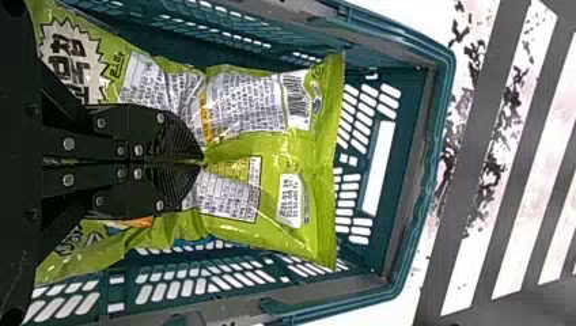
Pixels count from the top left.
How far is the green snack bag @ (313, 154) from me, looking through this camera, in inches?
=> It's 9.3 in away.
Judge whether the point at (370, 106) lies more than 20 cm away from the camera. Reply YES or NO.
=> YES
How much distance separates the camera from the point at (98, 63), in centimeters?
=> The depth is 18.3 cm.
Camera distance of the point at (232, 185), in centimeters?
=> That's 21.5 cm.
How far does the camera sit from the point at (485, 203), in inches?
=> About 83.0 in.
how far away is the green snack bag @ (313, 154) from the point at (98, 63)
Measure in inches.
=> ~6.2 in
